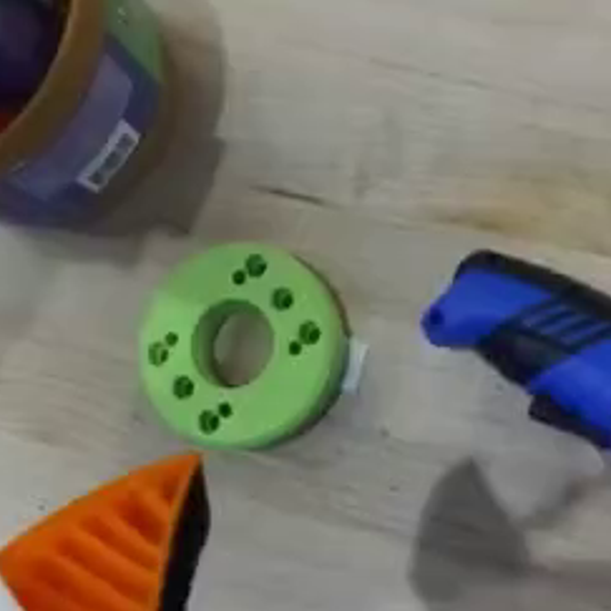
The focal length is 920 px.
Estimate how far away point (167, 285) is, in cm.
39.8
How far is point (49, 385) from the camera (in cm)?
42.9
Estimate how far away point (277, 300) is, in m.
0.39
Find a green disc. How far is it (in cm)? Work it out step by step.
Location: (235, 280)
Opposite edges: (139, 345), (345, 345)
Span in pixels = 345 - 139 = 206 px
Actual span ≈ 9.2 cm
Distance = focal length × actual span / span in pixels = 920 × 9.2 / 206 = 41.1 cm
